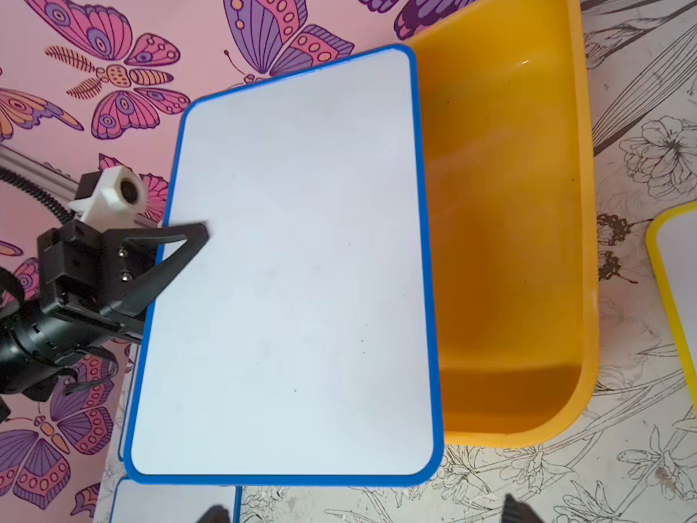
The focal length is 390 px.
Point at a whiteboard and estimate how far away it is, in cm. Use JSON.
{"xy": [288, 390], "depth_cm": 24.1}
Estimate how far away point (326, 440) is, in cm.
22.4
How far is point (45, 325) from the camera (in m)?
0.28
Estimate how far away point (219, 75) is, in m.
0.54
